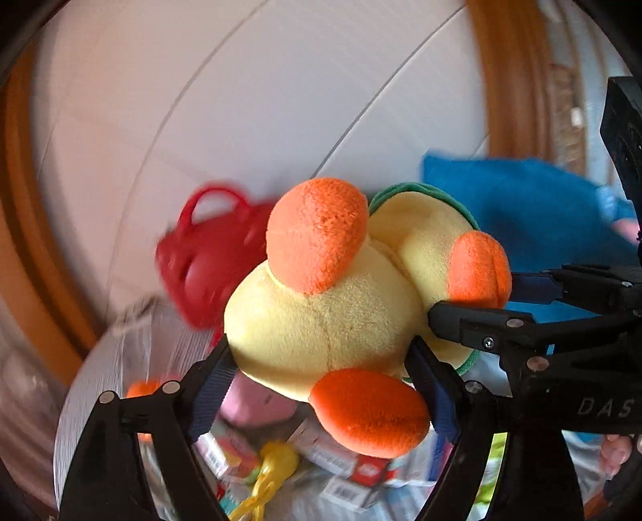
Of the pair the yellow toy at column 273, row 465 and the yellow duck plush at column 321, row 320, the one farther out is the yellow toy.
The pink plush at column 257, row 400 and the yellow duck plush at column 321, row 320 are 27 centimetres apart.
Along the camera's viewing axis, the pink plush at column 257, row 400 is 29 centimetres out.
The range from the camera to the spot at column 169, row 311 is 55 centimetres.
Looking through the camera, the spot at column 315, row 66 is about 34 centimetres away.
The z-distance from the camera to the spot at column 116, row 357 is 42 centimetres.
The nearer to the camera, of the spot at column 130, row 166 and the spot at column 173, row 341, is the spot at column 130, row 166.
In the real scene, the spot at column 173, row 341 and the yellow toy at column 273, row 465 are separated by 36 centimetres, point to point.
